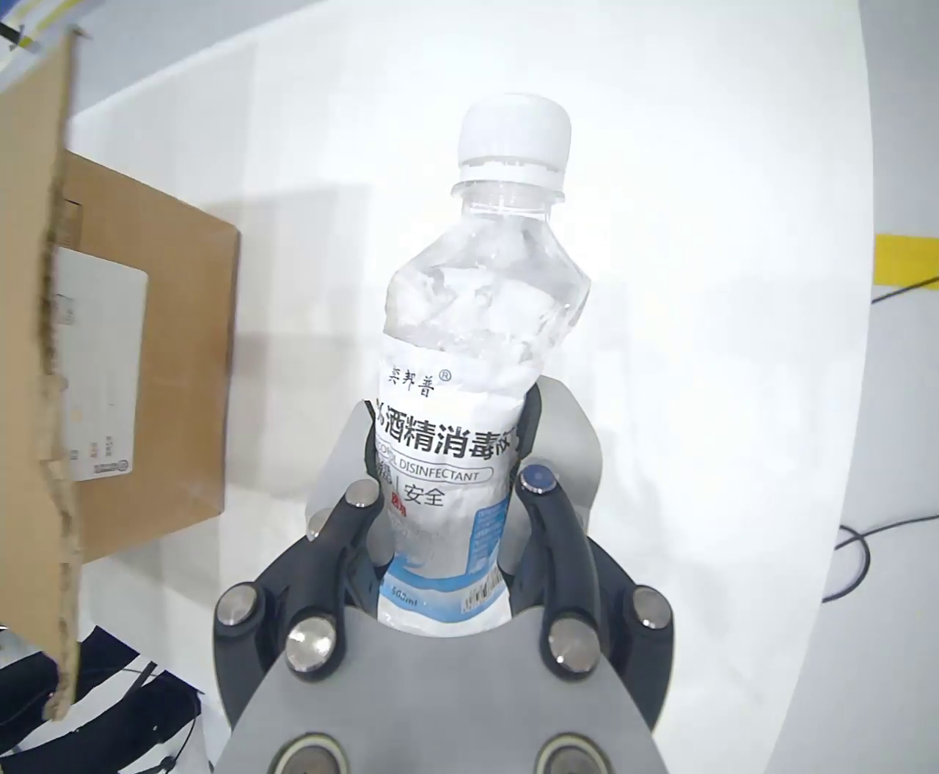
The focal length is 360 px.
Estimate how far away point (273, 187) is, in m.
0.266
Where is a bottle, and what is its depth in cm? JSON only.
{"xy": [477, 313], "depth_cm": 7.9}
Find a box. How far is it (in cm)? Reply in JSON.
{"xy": [155, 474], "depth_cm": 24.7}
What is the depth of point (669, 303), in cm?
18.1
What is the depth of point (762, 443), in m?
0.169
